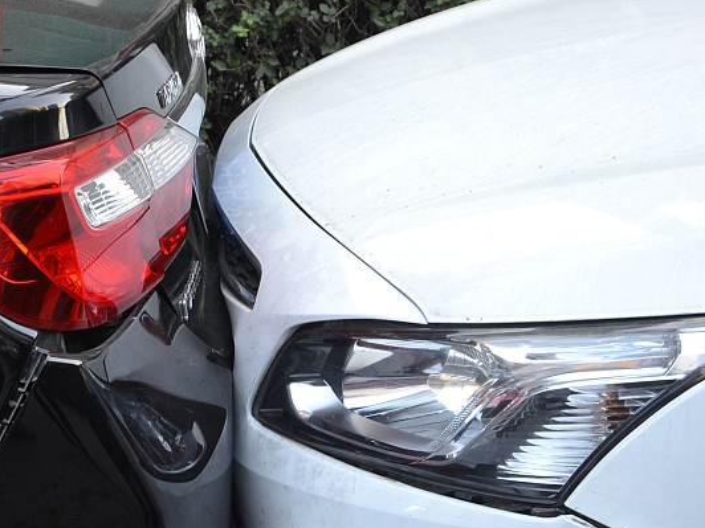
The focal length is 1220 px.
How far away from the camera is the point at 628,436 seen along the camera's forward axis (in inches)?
59.8

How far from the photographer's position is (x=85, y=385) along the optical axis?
1.50 meters

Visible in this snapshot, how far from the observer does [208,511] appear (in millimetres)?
1671

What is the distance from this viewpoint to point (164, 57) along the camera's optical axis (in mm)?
1937

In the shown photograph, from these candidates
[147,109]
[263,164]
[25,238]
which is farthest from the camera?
[263,164]

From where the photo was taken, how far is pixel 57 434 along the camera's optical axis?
1.49m

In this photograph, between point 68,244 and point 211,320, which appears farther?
point 211,320

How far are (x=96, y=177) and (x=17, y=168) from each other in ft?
0.37

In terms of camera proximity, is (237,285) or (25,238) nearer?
(25,238)

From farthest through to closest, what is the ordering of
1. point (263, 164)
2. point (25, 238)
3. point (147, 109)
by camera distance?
point (263, 164) → point (147, 109) → point (25, 238)

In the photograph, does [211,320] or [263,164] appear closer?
[211,320]

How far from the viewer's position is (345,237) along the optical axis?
1808 millimetres

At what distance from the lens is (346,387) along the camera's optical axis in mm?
1678

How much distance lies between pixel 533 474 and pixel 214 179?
97cm

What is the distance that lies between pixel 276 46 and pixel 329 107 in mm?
1995

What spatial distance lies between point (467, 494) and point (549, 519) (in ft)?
0.36

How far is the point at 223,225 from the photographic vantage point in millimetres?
2110

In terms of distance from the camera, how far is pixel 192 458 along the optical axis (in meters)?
1.63

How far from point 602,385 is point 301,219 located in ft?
1.91

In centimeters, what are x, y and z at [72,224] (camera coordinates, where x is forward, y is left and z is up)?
(151, 35, 5)

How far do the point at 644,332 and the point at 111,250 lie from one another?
0.68 m

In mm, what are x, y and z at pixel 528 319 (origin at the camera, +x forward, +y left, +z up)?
(1589, -224, -72)

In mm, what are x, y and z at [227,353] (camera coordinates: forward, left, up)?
(1824, 189, -136)
